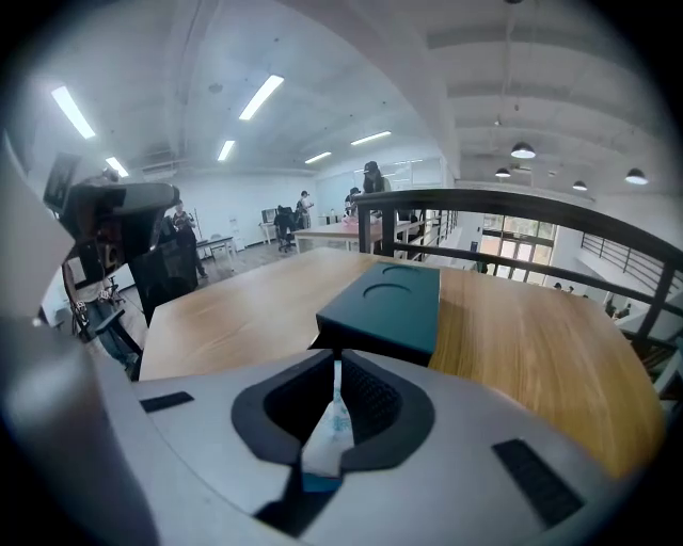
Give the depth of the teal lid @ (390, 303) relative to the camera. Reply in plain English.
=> The camera sees the teal lid @ (390, 303) at a depth of 0.23 metres.
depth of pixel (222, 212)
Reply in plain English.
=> Pixel (222, 212) appears at a camera distance of 4.76 metres.
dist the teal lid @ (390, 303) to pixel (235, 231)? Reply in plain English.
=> In the real scene, the teal lid @ (390, 303) and pixel (235, 231) are separated by 6.50 metres, point to point.
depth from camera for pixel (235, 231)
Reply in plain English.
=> The z-distance from the camera to pixel (235, 231) is 5.20 metres.
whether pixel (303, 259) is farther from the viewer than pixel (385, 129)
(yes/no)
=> no
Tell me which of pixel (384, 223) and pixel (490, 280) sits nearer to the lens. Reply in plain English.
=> In the depth comparison of pixel (384, 223) and pixel (490, 280), the closer one is pixel (490, 280).
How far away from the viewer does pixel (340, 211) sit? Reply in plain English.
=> Measured from the camera, pixel (340, 211) is 6.76 metres away.
